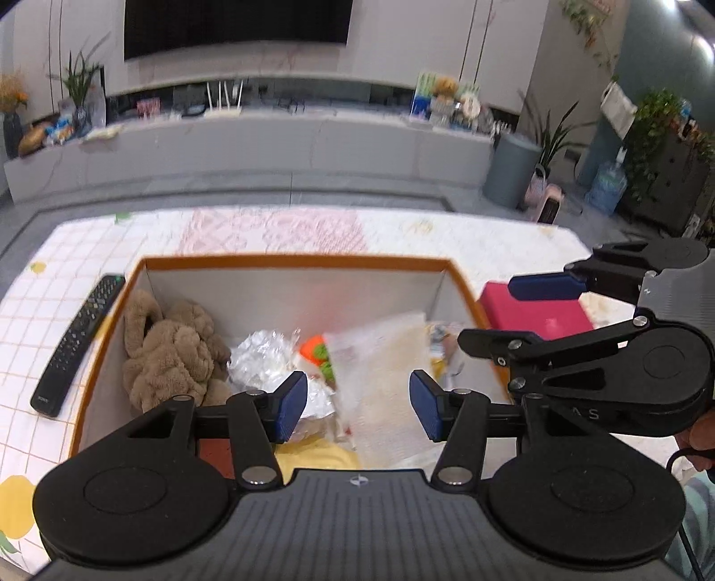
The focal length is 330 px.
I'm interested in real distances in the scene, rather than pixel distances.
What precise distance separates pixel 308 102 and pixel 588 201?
2.17 m

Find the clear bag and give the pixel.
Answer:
(380, 358)

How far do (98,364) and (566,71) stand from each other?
250.4cm

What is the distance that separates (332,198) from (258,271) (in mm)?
1234

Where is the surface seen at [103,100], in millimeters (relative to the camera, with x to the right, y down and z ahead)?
(-1477, -1179, 1249)

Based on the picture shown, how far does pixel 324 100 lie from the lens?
161.5cm

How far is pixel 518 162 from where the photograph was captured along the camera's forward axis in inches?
57.68

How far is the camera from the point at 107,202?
130.1 cm

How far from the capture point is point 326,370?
0.27 metres

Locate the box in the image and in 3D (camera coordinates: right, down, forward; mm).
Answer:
[295, 260], at (-52, -35, 279)

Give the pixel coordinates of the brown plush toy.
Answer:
[170, 353]

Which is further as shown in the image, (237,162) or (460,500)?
(237,162)

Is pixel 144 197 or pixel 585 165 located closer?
pixel 144 197

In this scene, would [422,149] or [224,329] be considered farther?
[422,149]

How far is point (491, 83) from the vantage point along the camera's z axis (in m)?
1.53

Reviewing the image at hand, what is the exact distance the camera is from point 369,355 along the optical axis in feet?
0.88

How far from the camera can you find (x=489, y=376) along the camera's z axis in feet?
0.71

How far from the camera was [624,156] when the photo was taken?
1.72 m

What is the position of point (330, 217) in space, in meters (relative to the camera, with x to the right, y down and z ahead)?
(-0.043, -0.141, 0.543)

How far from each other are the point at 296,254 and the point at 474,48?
190.8 cm
